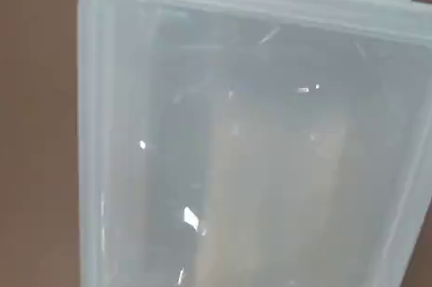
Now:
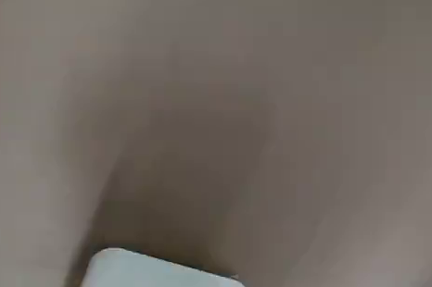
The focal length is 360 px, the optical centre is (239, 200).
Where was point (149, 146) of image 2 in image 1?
out of view
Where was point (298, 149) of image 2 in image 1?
out of view
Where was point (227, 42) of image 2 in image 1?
out of view
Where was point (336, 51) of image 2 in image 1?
out of view
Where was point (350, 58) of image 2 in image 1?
out of view
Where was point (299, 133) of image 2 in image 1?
out of view
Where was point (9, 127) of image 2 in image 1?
out of view
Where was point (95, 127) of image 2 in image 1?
out of view
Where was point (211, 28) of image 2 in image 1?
out of view
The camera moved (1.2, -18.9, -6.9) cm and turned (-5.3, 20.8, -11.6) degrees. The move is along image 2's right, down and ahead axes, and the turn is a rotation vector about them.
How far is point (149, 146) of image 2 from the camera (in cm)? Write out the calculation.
In image 1: out of view, so can't triangulate
Depth by eye ≈ 24.9 cm
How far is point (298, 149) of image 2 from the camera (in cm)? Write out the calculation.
In image 1: out of view, so can't triangulate
Depth by eye ≈ 27.2 cm
